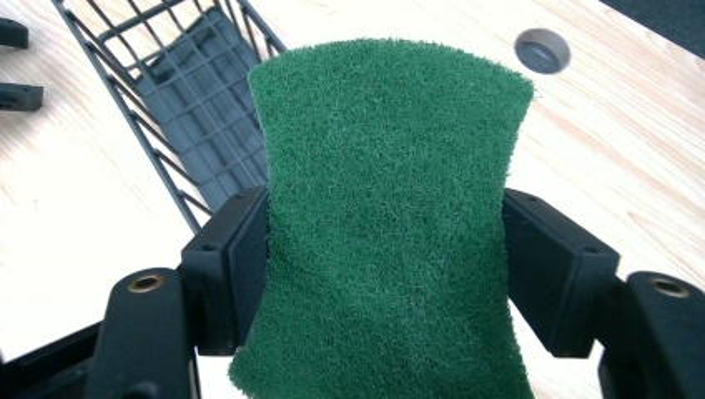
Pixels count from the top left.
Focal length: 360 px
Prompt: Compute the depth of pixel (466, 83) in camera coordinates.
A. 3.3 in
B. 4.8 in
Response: A. 3.3 in

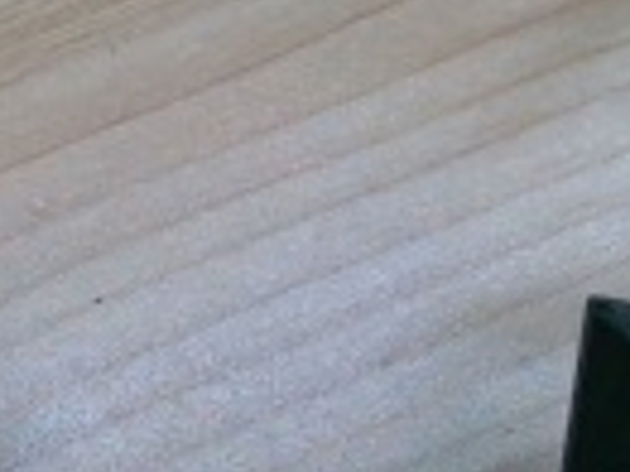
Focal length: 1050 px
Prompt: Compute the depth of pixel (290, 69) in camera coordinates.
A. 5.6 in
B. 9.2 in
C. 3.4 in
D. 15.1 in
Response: A. 5.6 in

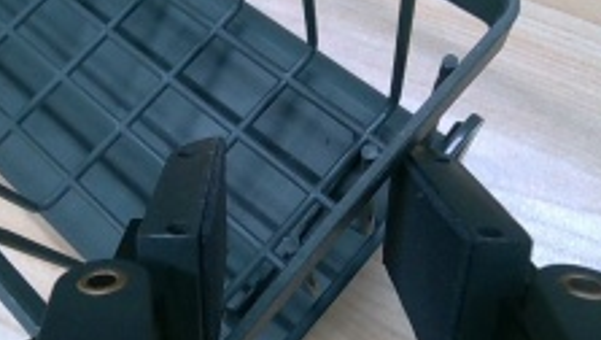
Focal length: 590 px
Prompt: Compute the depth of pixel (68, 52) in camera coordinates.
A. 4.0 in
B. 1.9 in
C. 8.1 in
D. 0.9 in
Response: C. 8.1 in

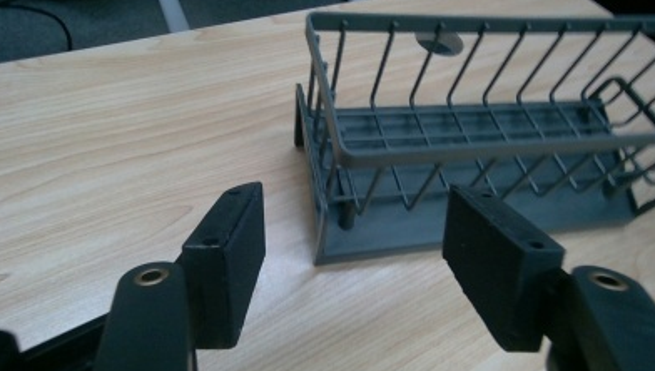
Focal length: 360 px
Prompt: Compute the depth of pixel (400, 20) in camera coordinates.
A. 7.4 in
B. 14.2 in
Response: A. 7.4 in

